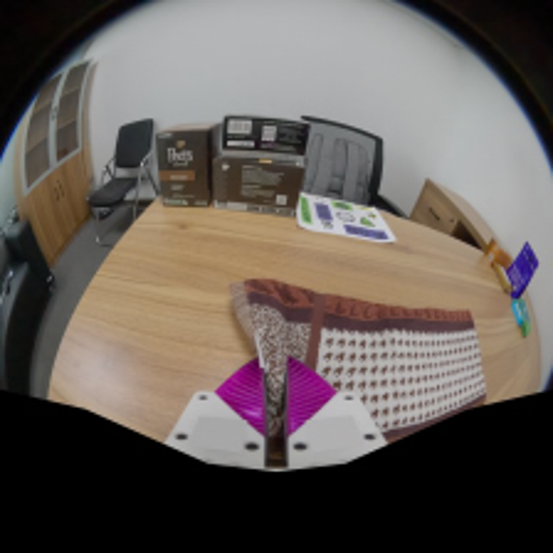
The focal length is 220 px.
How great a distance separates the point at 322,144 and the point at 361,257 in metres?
0.626

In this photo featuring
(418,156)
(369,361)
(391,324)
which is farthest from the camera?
(418,156)

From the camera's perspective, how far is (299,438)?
0.227 ft

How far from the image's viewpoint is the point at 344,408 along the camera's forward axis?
0.087m

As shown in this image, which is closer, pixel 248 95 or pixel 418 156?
pixel 248 95

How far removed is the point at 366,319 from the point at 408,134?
165.4 centimetres

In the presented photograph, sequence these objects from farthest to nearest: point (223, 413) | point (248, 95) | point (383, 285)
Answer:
1. point (248, 95)
2. point (383, 285)
3. point (223, 413)

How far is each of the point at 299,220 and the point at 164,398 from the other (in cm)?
32.5

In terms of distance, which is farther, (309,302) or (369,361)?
(309,302)

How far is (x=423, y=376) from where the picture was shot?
0.575 ft

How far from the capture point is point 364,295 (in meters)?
0.270

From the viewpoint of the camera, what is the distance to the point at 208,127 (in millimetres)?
262

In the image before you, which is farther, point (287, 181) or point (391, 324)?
point (287, 181)

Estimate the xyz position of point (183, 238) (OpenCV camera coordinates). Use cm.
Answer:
(-13.7, -5.5, 29.6)

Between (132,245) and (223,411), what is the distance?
29.2 centimetres

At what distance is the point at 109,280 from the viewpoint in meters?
0.224

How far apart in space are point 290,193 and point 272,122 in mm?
123

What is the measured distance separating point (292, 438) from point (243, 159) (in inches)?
13.28

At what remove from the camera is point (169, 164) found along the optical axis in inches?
11.38

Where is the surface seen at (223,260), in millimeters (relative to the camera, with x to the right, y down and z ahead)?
(-70, -20, 277)

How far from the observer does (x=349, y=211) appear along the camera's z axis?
1.386 ft

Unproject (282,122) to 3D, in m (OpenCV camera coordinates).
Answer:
(0.008, -0.224, 0.257)

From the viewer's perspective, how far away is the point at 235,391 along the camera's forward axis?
0.102m
